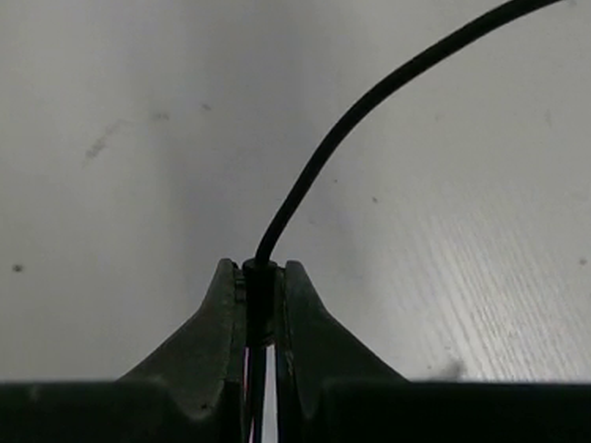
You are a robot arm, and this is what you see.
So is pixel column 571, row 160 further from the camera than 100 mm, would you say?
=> Yes.
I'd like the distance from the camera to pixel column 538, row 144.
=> 247 mm.
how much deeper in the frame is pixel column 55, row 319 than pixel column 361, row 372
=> 195 mm.
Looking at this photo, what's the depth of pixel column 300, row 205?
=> 260 mm.
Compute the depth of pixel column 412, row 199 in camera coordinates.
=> 254 mm.
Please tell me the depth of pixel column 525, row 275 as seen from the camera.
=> 250 mm.
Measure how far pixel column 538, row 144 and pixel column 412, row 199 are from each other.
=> 54 mm.
